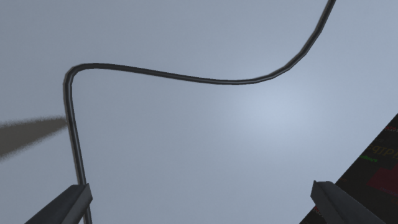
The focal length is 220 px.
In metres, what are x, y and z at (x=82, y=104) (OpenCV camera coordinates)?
(-0.126, -0.008, 0.242)

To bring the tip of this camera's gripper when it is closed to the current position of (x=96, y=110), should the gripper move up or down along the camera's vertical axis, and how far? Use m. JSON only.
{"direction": "up", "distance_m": 0.034}

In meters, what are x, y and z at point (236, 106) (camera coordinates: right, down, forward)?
(0.048, -0.007, 0.283)

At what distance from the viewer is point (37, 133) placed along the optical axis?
0.234 meters

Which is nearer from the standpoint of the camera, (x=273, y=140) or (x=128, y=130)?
(x=128, y=130)

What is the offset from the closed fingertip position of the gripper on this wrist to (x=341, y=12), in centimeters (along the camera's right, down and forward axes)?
(19.5, -16.8, 21.9)

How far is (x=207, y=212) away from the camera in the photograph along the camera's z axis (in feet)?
0.930

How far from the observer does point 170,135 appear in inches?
10.48

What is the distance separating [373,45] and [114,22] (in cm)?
35.4

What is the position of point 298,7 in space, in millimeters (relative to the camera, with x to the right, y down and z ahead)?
(130, -137, 293)

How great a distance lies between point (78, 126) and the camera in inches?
9.55

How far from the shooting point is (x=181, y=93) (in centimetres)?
26.6

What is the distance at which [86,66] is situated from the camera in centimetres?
23.5

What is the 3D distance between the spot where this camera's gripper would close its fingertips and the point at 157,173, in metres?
0.187

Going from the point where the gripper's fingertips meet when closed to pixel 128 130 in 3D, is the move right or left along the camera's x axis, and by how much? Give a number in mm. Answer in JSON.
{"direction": "left", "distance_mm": 81}

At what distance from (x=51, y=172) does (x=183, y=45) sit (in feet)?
0.660

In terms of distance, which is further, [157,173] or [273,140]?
[273,140]

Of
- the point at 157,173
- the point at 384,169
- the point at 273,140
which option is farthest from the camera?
the point at 384,169

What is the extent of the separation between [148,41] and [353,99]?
0.295 metres

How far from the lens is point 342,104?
0.319 meters

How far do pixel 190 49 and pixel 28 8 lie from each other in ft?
0.553

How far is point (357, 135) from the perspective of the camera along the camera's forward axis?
32.9cm

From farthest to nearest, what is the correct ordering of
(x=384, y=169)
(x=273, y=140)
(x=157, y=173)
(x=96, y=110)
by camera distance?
1. (x=384, y=169)
2. (x=273, y=140)
3. (x=157, y=173)
4. (x=96, y=110)

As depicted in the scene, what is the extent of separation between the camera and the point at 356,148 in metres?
0.330

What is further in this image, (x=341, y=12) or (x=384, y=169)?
(x=384, y=169)

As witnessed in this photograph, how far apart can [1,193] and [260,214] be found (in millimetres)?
299

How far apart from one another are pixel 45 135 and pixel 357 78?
0.406 meters
